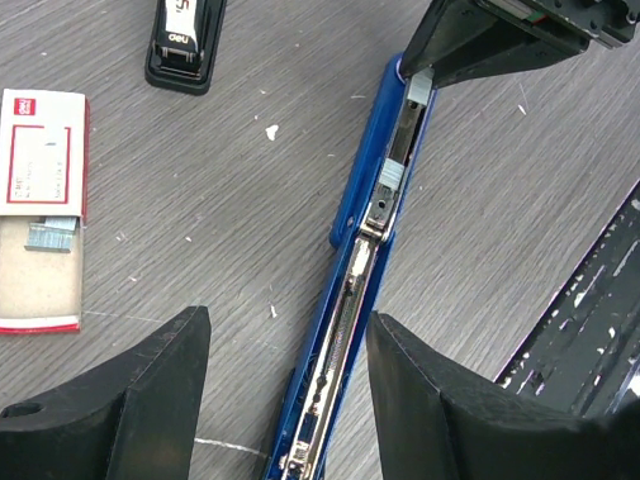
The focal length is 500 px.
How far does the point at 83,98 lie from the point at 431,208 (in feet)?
0.674

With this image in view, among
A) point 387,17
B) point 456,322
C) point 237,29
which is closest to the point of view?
point 456,322

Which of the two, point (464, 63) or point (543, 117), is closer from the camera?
point (464, 63)

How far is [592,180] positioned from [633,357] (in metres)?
0.123

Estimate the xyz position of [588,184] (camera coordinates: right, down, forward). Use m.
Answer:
(0.186, -0.038, 0.355)

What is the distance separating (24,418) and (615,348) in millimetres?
337

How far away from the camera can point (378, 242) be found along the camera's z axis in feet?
0.854

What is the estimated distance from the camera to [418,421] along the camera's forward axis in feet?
0.296

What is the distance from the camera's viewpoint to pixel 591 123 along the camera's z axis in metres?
0.376

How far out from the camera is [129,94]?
27.3 centimetres

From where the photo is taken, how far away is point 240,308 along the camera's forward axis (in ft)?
0.823

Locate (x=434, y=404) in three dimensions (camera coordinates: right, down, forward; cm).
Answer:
(1.9, 2.7, 8.2)

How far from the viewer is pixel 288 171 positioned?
0.940 ft

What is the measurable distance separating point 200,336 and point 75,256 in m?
0.127

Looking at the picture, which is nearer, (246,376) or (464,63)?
(246,376)

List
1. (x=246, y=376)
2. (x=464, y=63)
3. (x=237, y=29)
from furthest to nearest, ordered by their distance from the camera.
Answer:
1. (x=237, y=29)
2. (x=464, y=63)
3. (x=246, y=376)

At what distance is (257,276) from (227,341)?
0.038 metres

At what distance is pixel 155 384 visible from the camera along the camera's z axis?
3.55 inches

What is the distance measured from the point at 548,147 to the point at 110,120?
11.26 inches

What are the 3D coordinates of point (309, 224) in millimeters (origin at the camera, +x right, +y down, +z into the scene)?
(-6, -8, 279)

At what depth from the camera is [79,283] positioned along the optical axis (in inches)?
9.00

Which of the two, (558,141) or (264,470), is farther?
(558,141)

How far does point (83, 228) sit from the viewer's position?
239 millimetres
